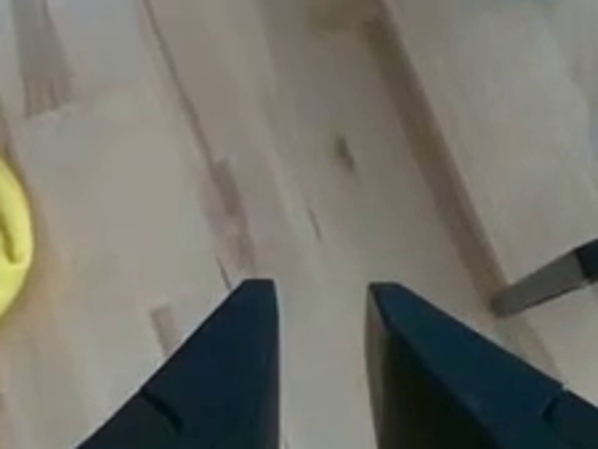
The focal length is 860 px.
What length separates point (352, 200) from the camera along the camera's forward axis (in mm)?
470

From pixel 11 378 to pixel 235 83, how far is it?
0.200m

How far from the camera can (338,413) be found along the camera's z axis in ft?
1.474

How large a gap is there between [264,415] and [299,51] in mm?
428

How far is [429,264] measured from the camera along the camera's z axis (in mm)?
462

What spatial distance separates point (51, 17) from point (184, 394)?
0.465 meters

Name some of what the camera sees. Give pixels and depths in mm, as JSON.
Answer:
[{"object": "shelf", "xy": [479, 94], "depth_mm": 430}]

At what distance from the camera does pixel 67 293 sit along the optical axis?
46.7cm

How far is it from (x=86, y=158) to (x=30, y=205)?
41 millimetres

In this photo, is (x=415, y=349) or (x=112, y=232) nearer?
(x=415, y=349)

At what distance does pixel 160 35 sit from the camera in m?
0.493

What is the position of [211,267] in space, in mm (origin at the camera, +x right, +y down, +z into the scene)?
(-48, 22, 467)

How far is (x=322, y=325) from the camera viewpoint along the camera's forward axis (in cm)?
45.8

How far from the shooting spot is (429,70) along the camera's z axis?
433 millimetres

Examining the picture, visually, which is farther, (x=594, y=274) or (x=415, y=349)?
(x=594, y=274)

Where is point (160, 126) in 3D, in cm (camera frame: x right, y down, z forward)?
(-7.8, -5.5, 48.3)

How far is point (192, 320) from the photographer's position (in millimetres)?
462

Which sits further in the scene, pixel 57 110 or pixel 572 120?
pixel 57 110
